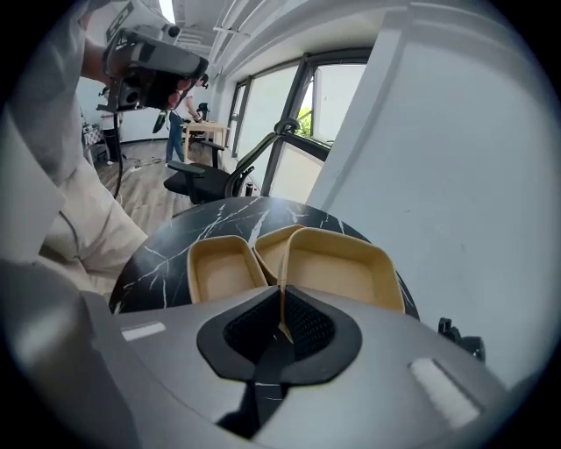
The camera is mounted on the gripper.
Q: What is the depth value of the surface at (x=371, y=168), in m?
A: The range from the camera to the surface at (x=371, y=168) is 0.460 m.
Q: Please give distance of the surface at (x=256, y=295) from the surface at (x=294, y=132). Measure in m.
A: The distance from the surface at (x=256, y=295) to the surface at (x=294, y=132) is 1.114 m.
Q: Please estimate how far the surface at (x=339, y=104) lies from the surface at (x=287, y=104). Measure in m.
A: In the real scene, the surface at (x=339, y=104) and the surface at (x=287, y=104) are separated by 0.520 m, point to point.
